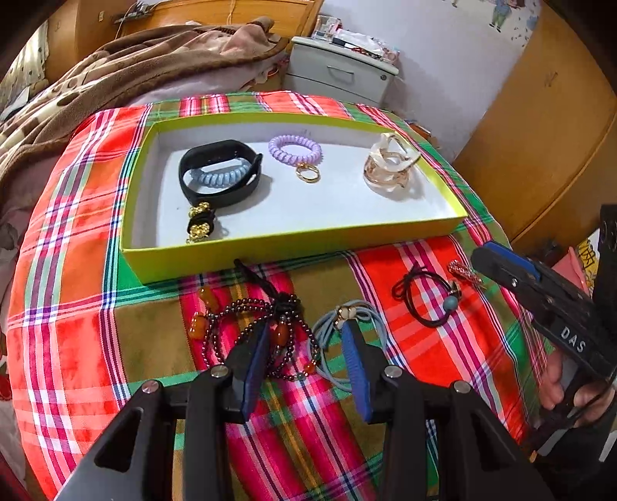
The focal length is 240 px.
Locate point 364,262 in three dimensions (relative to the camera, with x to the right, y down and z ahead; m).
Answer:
(0.042, -0.002, 0.164)

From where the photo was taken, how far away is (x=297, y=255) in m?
0.149

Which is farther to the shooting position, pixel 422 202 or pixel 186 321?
pixel 422 202

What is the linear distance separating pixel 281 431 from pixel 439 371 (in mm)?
114

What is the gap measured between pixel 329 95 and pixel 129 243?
2.986ft

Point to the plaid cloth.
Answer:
(77, 308)

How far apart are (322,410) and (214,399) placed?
0.071 metres

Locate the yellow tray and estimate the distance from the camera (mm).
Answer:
[293, 251], 142 mm

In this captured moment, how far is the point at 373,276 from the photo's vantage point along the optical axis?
16.1 cm

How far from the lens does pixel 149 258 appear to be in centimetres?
10.3

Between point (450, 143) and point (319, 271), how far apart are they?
57.81 inches

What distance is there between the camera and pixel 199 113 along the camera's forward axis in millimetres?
227

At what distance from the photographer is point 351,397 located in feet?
0.383

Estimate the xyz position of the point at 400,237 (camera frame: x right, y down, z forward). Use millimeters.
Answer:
(77, -22, 179)

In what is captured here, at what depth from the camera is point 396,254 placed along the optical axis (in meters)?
0.180

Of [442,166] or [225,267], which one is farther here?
[442,166]

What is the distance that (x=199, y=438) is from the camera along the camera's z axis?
0.150ft

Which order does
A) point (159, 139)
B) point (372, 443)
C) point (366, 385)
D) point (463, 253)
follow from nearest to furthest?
point (366, 385) → point (372, 443) → point (159, 139) → point (463, 253)

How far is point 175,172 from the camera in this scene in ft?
0.552

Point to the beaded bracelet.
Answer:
[247,320]
